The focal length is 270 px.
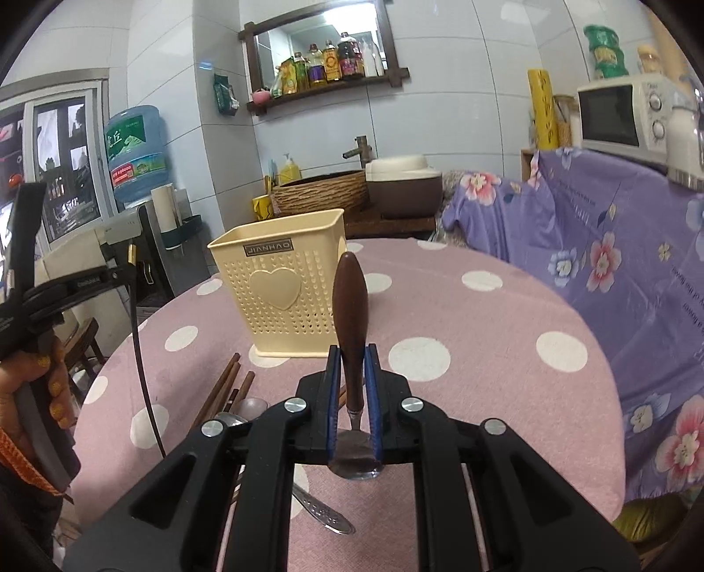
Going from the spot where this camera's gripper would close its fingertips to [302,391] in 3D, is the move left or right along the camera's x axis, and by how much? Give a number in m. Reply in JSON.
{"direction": "left", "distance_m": 0.019}

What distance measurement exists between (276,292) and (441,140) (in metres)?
1.118

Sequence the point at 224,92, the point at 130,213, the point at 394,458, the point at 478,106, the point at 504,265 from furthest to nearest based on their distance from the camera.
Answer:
the point at 478,106, the point at 224,92, the point at 130,213, the point at 504,265, the point at 394,458

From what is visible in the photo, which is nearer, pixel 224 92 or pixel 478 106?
pixel 224 92

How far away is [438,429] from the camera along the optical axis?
0.062 m

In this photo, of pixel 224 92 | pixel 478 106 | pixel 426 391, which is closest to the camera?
pixel 426 391

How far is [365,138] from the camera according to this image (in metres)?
1.031

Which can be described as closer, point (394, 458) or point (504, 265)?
point (394, 458)

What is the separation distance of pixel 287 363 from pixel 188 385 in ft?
0.460

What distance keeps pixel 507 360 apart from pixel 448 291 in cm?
16.3

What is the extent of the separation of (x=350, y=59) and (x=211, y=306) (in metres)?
1.070

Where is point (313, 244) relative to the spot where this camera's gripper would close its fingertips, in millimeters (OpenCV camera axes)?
(-35, -72, 112)

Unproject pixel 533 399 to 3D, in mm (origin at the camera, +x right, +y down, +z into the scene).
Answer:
(172, 109, 196)

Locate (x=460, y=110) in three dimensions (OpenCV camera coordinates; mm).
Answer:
(485, -773, 953)

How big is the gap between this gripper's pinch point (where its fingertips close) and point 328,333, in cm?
16.9

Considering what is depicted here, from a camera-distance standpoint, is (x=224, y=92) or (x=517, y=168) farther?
(x=517, y=168)

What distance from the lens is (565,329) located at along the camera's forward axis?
0.859 ft

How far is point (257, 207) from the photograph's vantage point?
115.2 centimetres

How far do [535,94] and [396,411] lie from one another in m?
1.224

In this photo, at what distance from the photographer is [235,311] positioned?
442mm

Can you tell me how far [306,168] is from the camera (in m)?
1.214

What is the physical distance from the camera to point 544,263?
27.34 inches

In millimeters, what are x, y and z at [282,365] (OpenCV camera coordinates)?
(-82, 97, 307)

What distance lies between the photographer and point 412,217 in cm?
78.2

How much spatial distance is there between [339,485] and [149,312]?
1.140m

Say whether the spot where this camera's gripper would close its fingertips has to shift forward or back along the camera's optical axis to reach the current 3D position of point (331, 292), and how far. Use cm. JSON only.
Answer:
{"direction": "forward", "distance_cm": 13.9}

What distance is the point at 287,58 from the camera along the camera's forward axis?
0.956m
